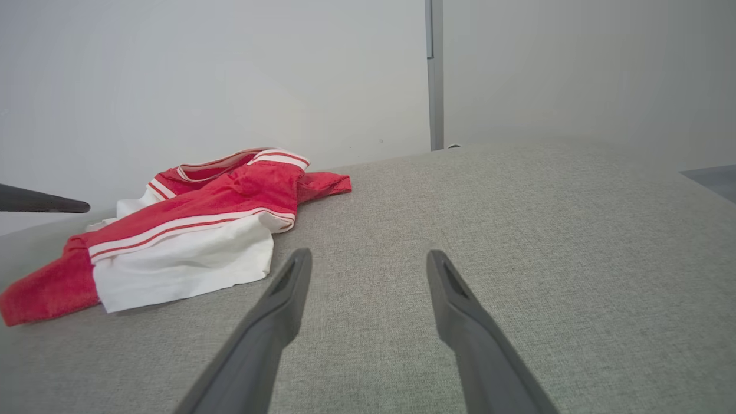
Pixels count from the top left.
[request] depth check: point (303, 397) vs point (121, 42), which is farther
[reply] Point (121, 42)
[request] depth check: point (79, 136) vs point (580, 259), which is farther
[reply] Point (79, 136)
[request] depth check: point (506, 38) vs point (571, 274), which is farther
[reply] Point (506, 38)
